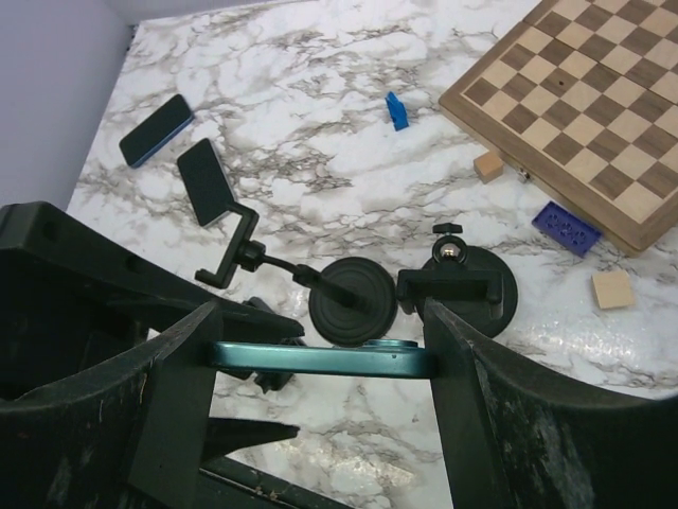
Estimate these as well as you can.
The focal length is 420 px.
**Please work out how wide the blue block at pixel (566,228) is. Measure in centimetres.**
3.3 centimetres.

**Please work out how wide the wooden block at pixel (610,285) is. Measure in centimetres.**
3.1 centimetres.

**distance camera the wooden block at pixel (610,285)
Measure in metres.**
0.409 metres.

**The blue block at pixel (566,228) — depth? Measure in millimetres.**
448 millimetres.

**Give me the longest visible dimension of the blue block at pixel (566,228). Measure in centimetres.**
6.1 centimetres.

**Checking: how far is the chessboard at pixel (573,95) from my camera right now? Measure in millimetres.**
467 millimetres.

